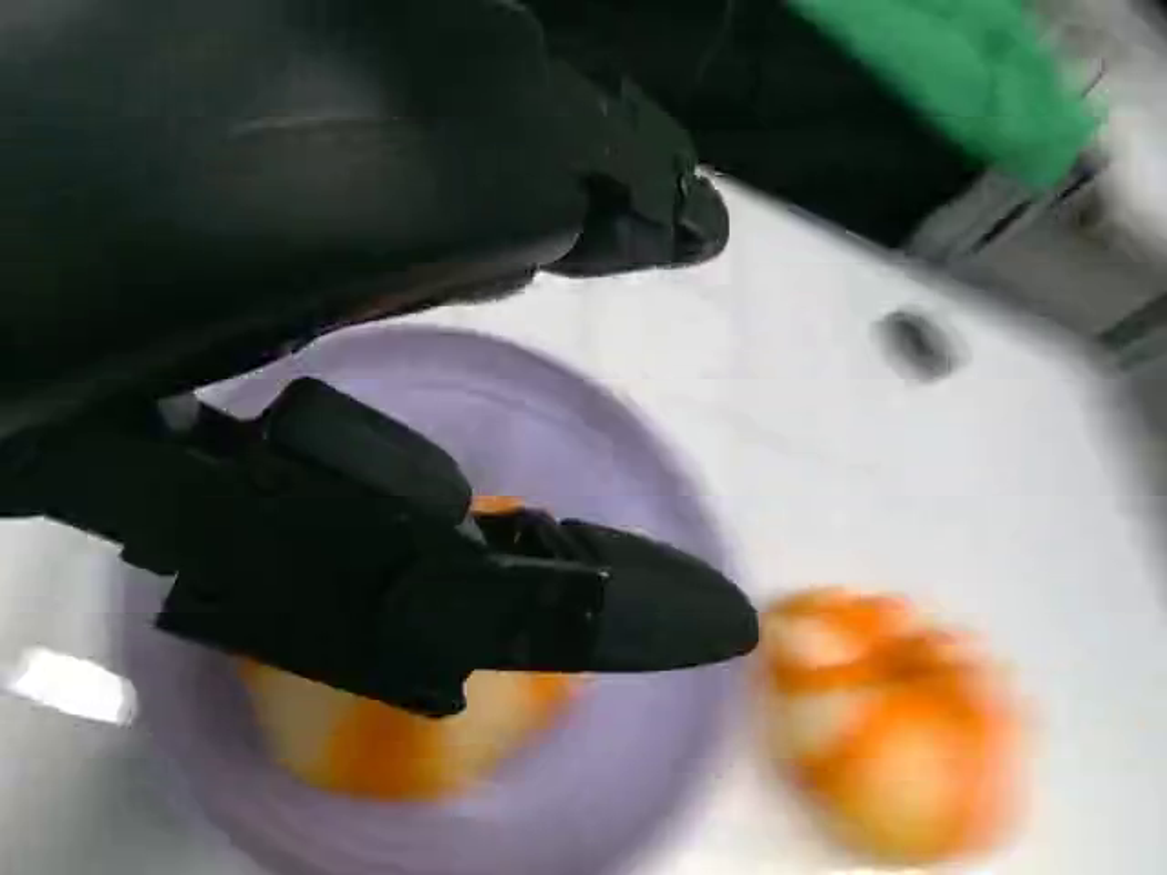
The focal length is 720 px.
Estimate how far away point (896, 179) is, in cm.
63.5
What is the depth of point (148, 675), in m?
0.191
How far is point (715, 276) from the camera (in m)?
0.408
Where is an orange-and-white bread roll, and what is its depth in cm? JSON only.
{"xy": [341, 742], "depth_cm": 19.0}
